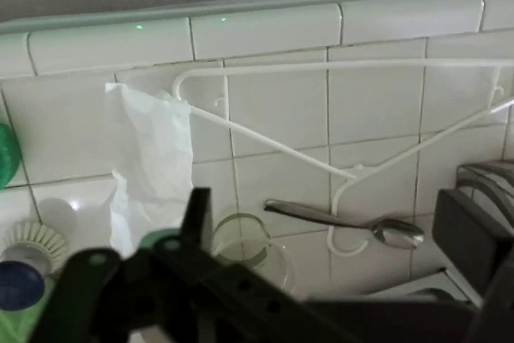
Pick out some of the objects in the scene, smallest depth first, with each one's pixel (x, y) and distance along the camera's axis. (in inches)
1. white paper towel: [150, 136]; 16.6 in
2. clear plastic cup: [243, 238]; 19.5 in
3. metal spoon: [393, 232]; 20.2 in

